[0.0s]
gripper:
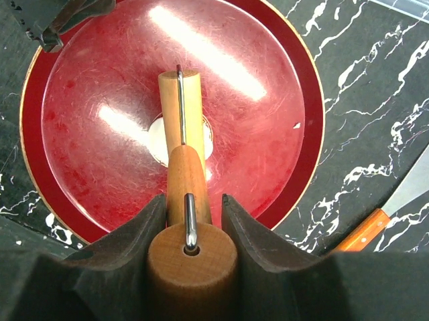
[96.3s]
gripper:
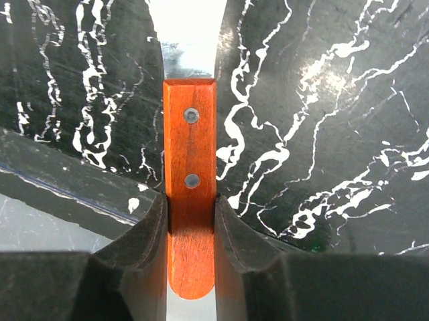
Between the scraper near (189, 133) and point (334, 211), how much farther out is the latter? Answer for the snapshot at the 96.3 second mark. How much farther point (334, 211) is than the scraper near (189, 133) from the camera: 167 mm.
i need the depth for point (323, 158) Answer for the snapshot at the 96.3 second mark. Along the camera's viewing axis, point (323, 158) is 261 mm out.
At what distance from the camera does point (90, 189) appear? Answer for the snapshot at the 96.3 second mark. The camera sees point (90, 189) at a depth of 346 mm.
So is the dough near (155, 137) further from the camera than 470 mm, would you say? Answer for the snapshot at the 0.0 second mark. No.
